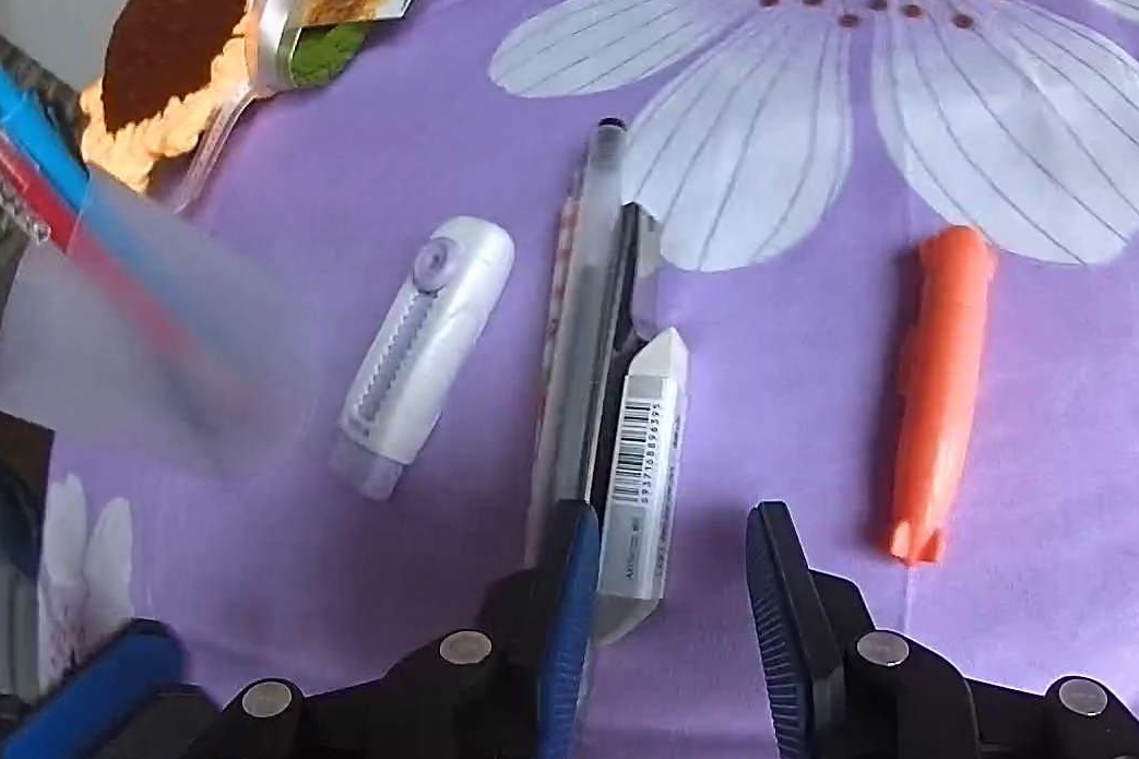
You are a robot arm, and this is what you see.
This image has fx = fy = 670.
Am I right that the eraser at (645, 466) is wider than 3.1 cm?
no
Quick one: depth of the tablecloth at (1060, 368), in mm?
120 mm
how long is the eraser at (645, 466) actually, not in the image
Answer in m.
0.064 m
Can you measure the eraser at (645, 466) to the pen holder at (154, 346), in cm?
13.2 cm
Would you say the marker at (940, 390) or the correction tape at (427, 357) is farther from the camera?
the correction tape
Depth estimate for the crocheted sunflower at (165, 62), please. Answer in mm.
249 mm
